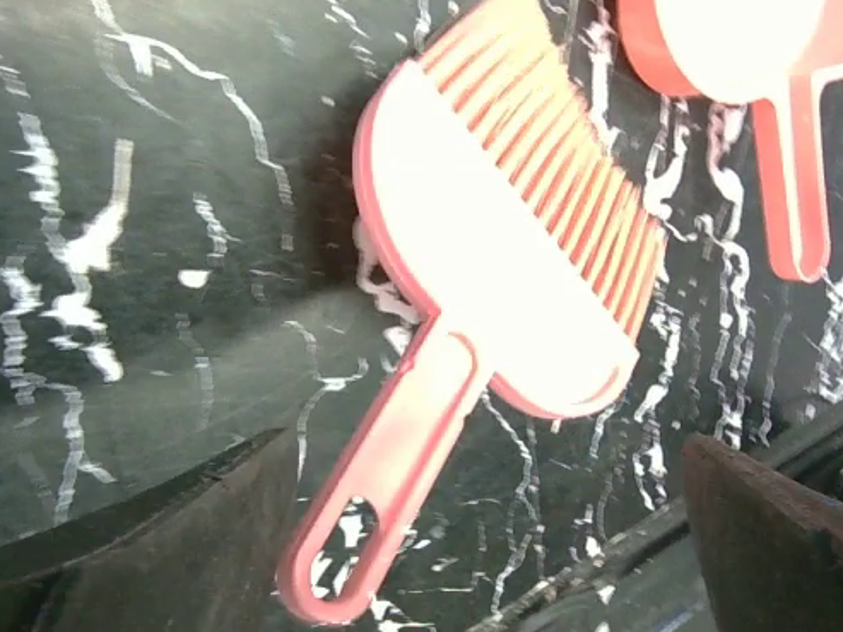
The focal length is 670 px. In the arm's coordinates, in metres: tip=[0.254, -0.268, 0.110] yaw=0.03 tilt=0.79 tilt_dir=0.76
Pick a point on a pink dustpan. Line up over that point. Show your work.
Pink dustpan: pixel (732, 28)
Spot straight below the gripper: (419, 404)
Error right in the image ~ 0.184 m
Error up in the image ~ 0.103 m
Image right, in the arm's axes = (cos(yaw), sin(yaw)) = (cos(0.03), sin(0.03)) = (1.000, 0.030)
Image up, in the arm's axes = (-sin(yaw), cos(yaw)) = (-0.030, 1.000)
Move = error right * image right + error up * image up = 0.184 * (1.000, 0.030) + 0.103 * (-0.030, 1.000) = (0.181, 0.109) m
New position = tip + move = (0.254, -0.268) + (0.181, 0.109) = (0.435, -0.159) m
Length of the move = sqrt(0.181**2 + 0.109**2) = 0.211 m
Lined up already (within 0.02 m)? 0.211 >= 0.02, so no
